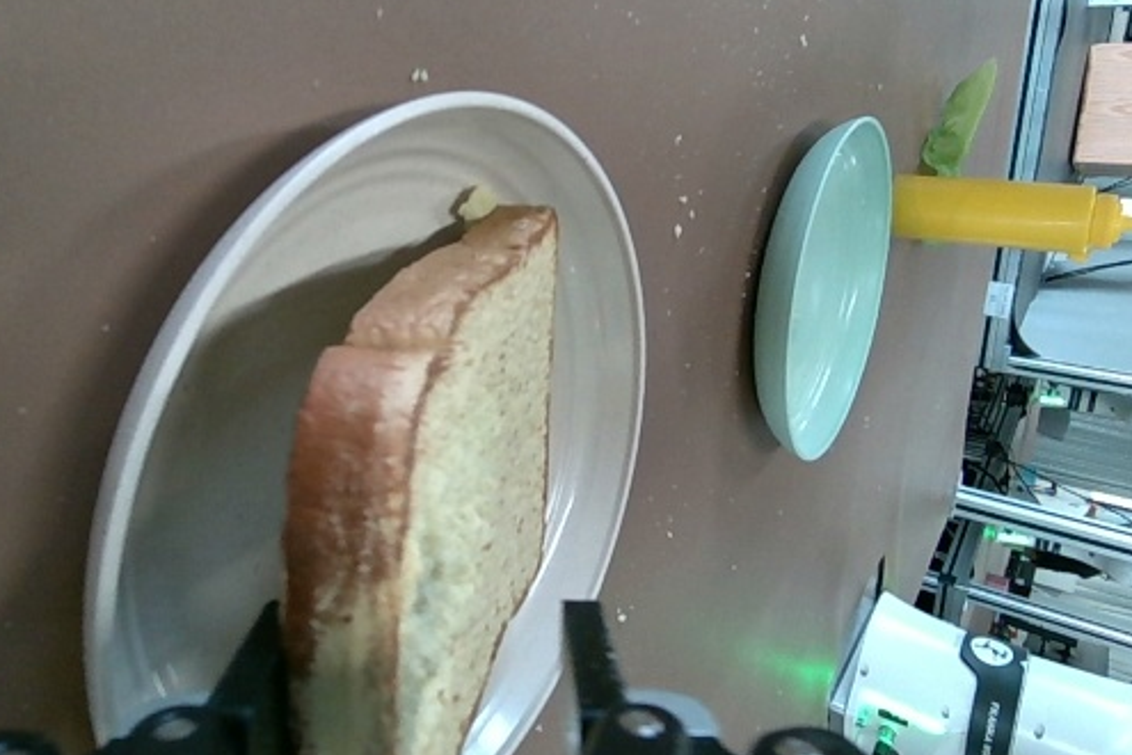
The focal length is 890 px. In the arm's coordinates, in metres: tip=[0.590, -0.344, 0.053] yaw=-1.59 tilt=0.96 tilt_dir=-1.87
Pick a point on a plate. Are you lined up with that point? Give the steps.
Plate: pixel (190, 509)
Spot straight below the gripper: (434, 647)
Offset right in the image ≈ -0.011 m
Offset up in the image ≈ 0.016 m
Image right, in the arm's axes = (cos(yaw), sin(yaw)) = (cos(-1.59), sin(-1.59)) = (-0.019, -1.000)
Image up, in the arm's axes = (-sin(yaw), cos(yaw)) = (1.000, -0.019)
Move = offset right * image right + offset up * image up = -0.011 * (-0.019, -1.000) + 0.016 * (1.000, -0.019) = (0.016, 0.011) m
Goal = tip + move = (0.590, -0.344) + (0.016, 0.011) = (0.606, -0.333) m
Length of the move = sqrt(0.016^2 + 0.011^2) = 0.019 m
Lined up (within 0.02 m)? 0.019 < 0.02, so yes
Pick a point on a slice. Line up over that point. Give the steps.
Slice: pixel (419, 463)
Spot straight below the gripper: (434, 647)
Offset right in the image ≈ -0.008 m
Offset up in the image ≈ 0.043 m
Image right, in the arm's axes = (cos(yaw), sin(yaw)) = (cos(-1.59), sin(-1.59)) = (-0.019, -1.000)
Image up, in the arm's axes = (-sin(yaw), cos(yaw)) = (1.000, -0.019)
Move = offset right * image right + offset up * image up = -0.008 * (-0.019, -1.000) + 0.043 * (1.000, -0.019) = (0.043, 0.007) m
Goal = tip + move = (0.590, -0.344) + (0.043, 0.007) = (0.633, -0.337) m
Length of the move = sqrt(0.043^2 + 0.007^2) = 0.044 m
Lined up before moving (within 0.02 m)? 0.044 >= 0.02, so no
